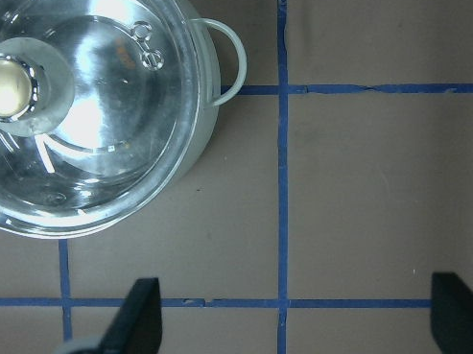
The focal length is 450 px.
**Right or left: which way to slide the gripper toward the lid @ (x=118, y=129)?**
left

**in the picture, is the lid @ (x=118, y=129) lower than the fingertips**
no

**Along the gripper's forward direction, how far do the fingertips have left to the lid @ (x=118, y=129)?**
261 millimetres

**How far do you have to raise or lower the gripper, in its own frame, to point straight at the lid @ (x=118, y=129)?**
up 24 millimetres

